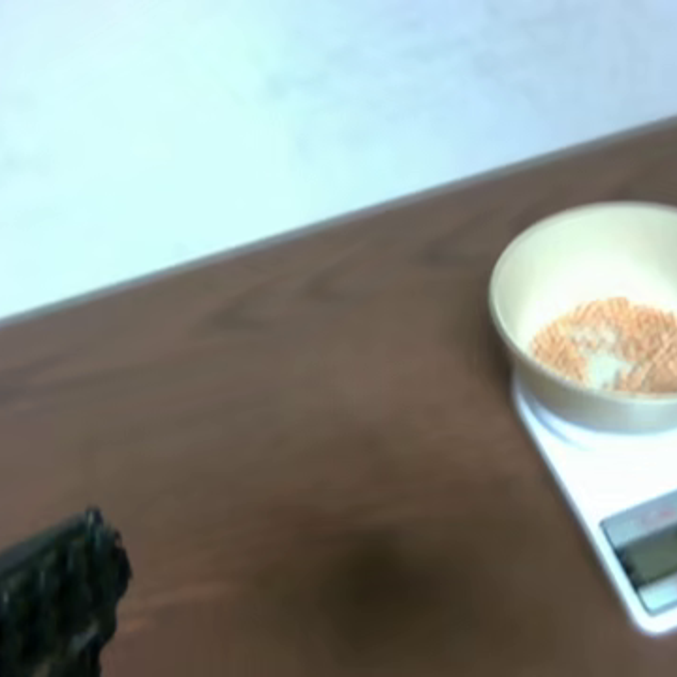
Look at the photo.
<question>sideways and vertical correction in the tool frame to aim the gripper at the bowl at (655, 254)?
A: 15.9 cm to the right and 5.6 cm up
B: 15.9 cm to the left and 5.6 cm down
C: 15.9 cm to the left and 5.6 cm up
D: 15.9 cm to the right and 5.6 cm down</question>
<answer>D</answer>
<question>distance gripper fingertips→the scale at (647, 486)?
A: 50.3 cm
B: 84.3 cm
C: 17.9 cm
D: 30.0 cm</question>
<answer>D</answer>
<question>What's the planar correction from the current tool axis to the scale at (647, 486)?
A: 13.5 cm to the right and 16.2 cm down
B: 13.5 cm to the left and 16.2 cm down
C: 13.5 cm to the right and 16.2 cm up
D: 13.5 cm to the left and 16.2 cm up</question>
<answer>A</answer>
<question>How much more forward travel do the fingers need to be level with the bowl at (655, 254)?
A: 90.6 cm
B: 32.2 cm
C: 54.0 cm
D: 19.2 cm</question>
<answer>B</answer>
